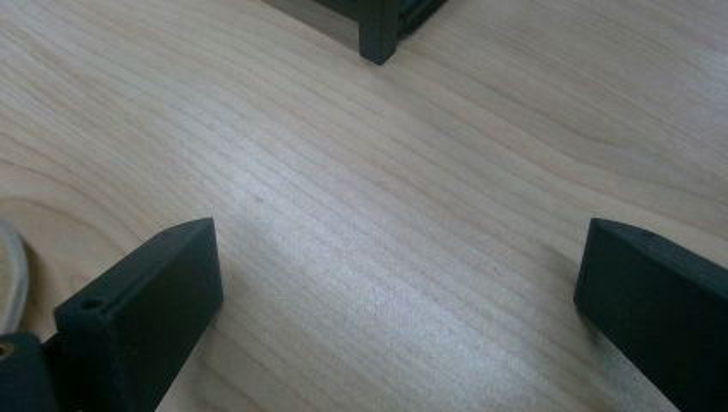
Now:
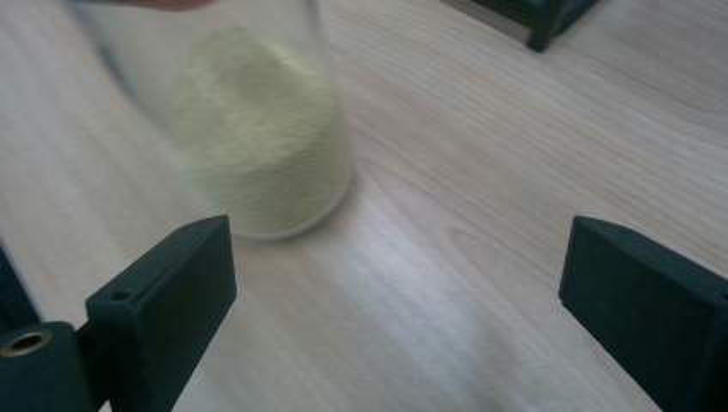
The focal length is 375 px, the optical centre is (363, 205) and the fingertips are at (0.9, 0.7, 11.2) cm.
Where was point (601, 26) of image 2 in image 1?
[469, 19]
